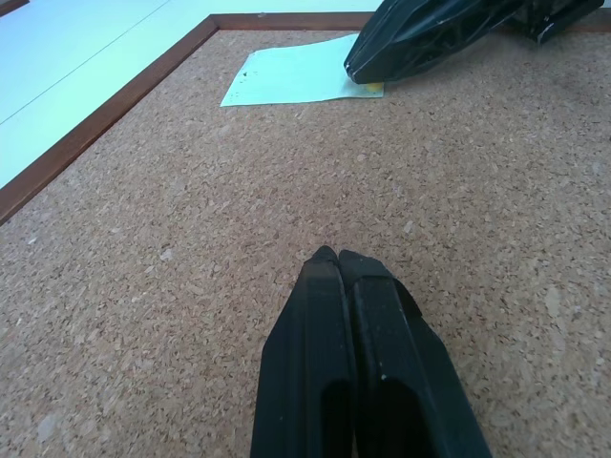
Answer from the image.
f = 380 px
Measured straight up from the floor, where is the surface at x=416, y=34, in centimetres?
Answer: It's 2.3 cm up.
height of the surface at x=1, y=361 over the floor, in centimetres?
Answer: It's 0.0 cm up.
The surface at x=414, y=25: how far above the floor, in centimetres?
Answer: Its height is 2.5 cm.
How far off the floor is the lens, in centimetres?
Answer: It's 9.1 cm up.
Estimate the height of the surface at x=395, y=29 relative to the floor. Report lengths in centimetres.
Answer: Its height is 2.4 cm.
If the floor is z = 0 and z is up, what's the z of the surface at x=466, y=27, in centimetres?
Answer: It's 2.0 cm up.
